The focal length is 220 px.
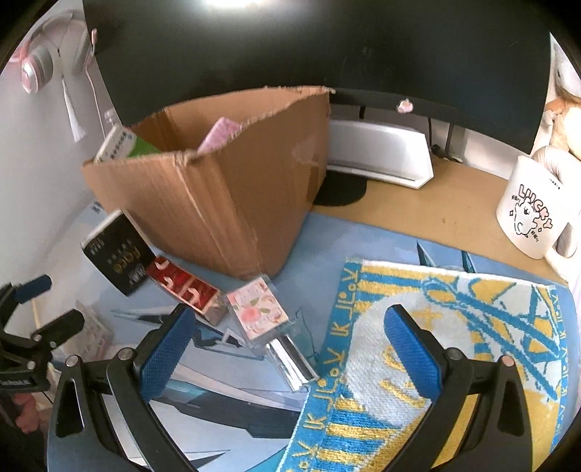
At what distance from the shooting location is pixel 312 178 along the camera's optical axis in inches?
7.19

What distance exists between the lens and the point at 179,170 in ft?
0.279

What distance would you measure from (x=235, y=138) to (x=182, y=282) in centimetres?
10.4

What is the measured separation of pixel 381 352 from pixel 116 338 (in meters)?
0.203

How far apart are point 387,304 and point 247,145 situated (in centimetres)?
12.9

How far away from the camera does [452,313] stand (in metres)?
0.122

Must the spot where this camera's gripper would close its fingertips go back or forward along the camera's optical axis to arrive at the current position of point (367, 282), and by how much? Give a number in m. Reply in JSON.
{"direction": "forward", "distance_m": 0.022}

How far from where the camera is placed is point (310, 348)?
12.6 cm

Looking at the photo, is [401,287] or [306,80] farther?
[306,80]

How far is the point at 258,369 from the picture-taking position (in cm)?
12.0

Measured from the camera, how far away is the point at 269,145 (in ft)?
0.370

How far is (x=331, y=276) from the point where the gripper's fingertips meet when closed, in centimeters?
4.5

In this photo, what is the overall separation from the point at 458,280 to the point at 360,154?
0.164 metres

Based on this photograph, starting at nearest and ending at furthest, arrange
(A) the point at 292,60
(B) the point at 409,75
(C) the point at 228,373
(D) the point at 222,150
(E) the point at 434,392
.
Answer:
1. (E) the point at 434,392
2. (D) the point at 222,150
3. (C) the point at 228,373
4. (B) the point at 409,75
5. (A) the point at 292,60

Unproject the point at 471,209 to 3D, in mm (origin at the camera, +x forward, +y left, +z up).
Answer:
(198, -214, 38)

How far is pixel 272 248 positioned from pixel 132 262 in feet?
0.407

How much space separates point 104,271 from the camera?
137mm

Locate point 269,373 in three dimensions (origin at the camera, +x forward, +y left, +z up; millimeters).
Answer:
(118, 12, -79)

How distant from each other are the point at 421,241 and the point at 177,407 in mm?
228

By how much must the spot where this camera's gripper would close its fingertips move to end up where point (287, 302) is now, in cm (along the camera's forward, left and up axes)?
(2.1, 0.2, -0.5)

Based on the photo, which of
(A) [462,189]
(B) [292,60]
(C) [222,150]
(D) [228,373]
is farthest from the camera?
(A) [462,189]

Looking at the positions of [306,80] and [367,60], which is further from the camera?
[306,80]

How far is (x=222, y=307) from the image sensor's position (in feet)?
0.464

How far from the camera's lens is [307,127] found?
14.6 centimetres

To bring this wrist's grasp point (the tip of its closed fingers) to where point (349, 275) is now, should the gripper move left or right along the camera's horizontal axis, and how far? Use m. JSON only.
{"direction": "right", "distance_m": 0.043}

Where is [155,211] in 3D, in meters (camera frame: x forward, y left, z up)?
(0.128, 0.087, 0.020)
